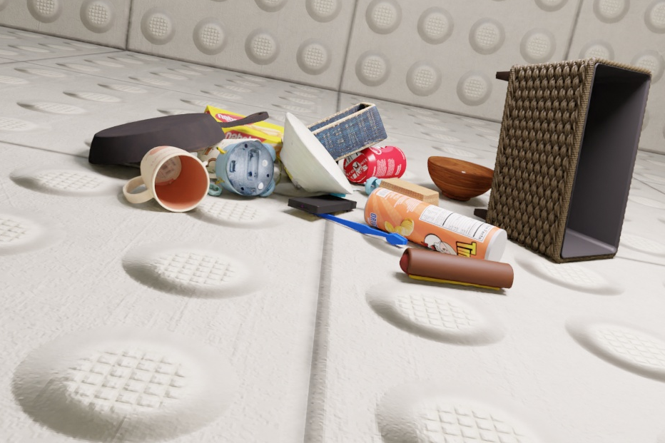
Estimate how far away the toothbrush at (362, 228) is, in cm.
99.9
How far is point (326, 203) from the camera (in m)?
1.052
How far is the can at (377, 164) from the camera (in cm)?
133.4
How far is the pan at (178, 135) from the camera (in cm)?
115.3
